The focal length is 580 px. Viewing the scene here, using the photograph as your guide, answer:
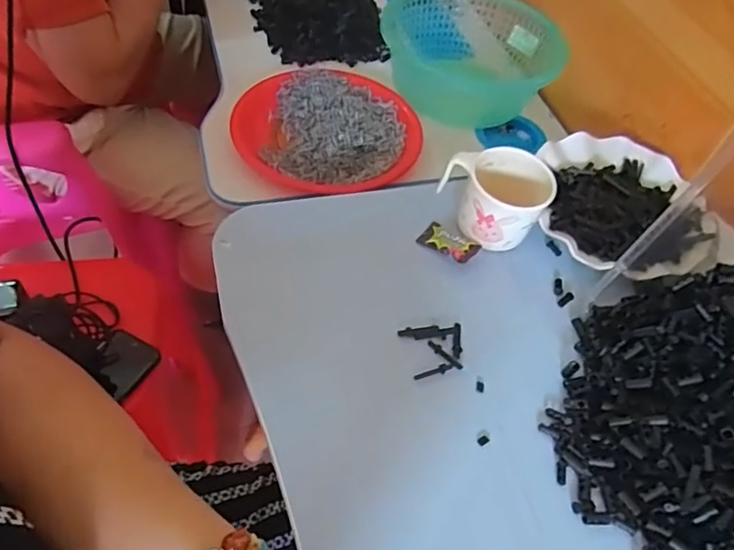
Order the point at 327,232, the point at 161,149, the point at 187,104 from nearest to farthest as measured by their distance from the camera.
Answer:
the point at 327,232 < the point at 161,149 < the point at 187,104

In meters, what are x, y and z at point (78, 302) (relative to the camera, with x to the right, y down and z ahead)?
(-0.386, 0.037, 0.755)

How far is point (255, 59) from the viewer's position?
856mm

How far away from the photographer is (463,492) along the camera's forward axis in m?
0.426

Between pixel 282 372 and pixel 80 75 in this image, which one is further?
pixel 80 75

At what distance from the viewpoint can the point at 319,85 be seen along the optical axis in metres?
0.766

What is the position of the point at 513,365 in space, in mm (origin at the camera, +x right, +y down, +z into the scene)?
(122, 76, 487)

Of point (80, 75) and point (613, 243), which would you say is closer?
point (613, 243)

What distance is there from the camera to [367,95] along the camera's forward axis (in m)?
0.769

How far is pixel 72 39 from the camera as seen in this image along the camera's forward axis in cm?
71.2

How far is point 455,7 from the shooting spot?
0.845m

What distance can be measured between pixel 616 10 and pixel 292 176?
1.665 feet

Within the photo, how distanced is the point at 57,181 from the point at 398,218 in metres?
0.606

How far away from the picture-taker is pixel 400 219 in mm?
558

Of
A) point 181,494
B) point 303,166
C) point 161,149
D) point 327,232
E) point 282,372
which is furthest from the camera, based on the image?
point 161,149

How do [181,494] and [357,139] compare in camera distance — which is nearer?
[181,494]

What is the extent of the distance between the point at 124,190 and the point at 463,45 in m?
0.566

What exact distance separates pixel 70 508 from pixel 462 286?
1.173 feet

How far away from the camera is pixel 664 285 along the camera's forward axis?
20.16 inches

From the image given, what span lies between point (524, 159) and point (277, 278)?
0.845 feet

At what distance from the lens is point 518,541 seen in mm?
405

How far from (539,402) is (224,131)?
479mm

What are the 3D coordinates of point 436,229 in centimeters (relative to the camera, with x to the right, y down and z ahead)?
(6.7, -4.4, 56.0)
